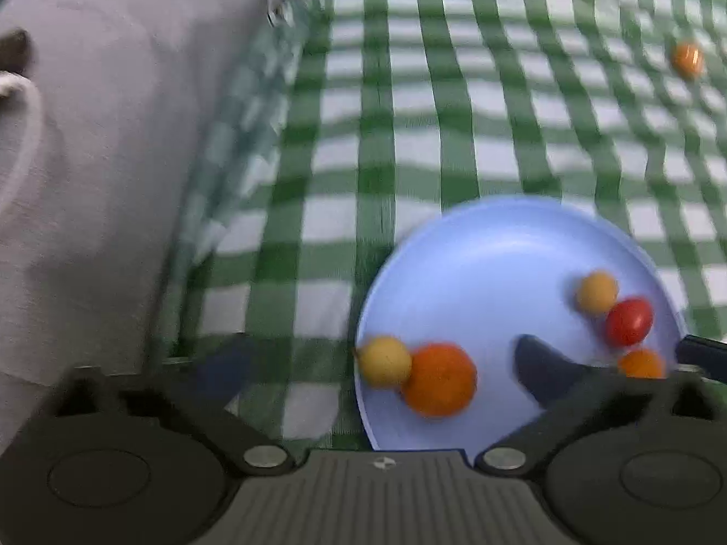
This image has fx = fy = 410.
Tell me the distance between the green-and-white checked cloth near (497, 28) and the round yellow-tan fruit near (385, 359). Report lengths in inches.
Best guess: 14.2 in.

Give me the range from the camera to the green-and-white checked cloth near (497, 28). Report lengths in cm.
The depth is 37.9 cm.

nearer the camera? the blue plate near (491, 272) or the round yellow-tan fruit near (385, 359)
I'd say the round yellow-tan fruit.

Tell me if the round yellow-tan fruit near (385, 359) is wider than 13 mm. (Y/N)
Y

